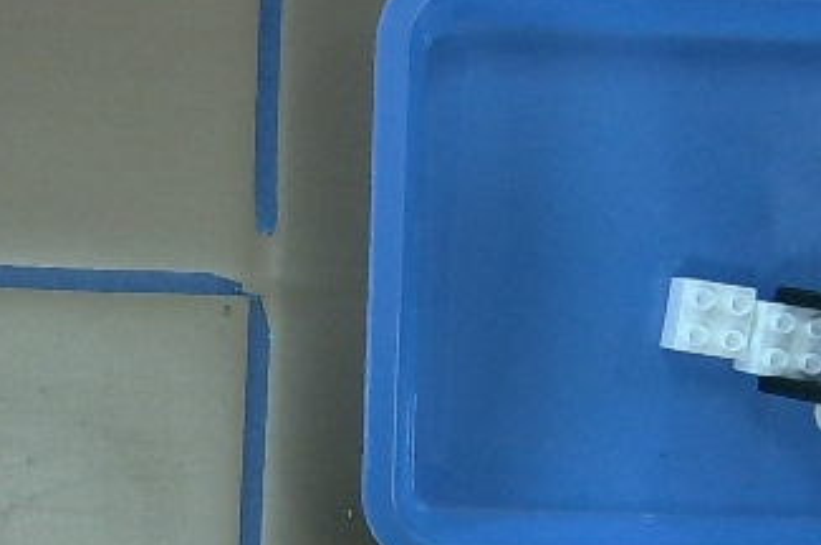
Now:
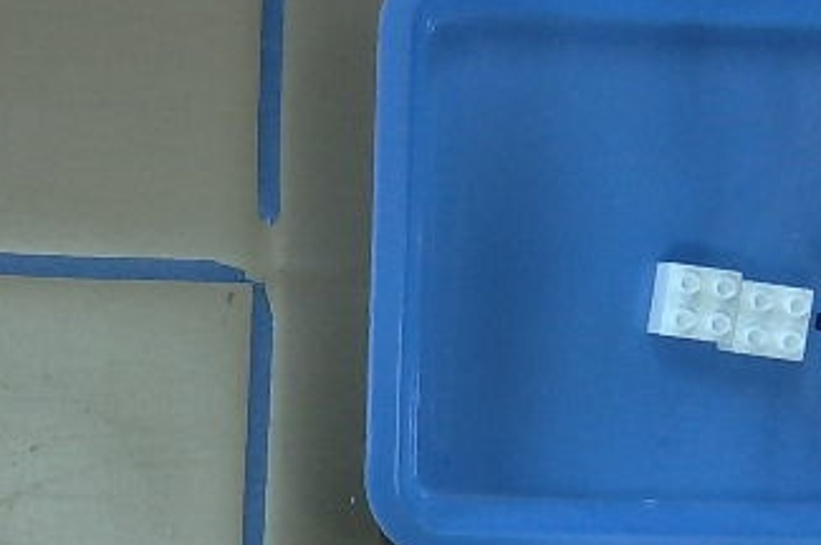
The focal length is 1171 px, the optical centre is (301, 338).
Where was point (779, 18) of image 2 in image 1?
[778, 31]
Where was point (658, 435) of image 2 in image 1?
[656, 449]
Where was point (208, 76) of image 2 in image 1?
[205, 89]
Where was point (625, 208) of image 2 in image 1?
[624, 221]
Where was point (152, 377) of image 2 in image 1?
[149, 390]
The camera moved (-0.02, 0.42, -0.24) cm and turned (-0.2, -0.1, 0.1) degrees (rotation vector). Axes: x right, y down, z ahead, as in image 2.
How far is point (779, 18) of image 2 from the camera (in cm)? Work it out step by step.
Same point in image 1: (778, 31)
Lens distortion: small
Corrected for the turn = (778, 31) rotated by (0.2, 0.1, -0.1) degrees = (780, 26)
Shift in y = 26 - 18 = 8 px, too small to triangulate
Depth by eye ≈ 52.7 cm
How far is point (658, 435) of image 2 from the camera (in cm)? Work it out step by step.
Same point in image 1: (656, 449)
Lens distortion: small
Corrected for the turn = (656, 449) rotated by (0.2, 0.1, -0.1) degrees = (658, 444)
Shift in y = 444 - 435 = 9 px, too small to triangulate
Depth by eye ≈ 54.1 cm
